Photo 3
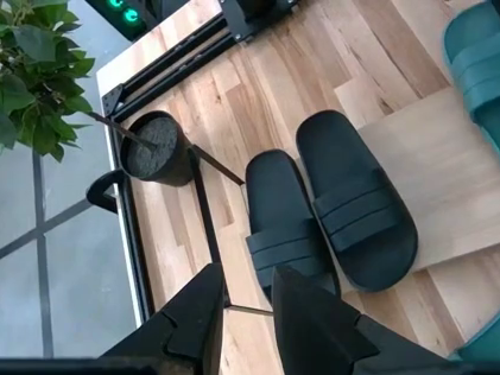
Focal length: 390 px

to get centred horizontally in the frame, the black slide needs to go left.
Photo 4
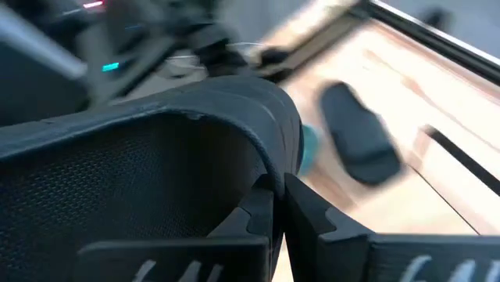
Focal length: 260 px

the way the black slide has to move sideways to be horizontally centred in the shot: left.
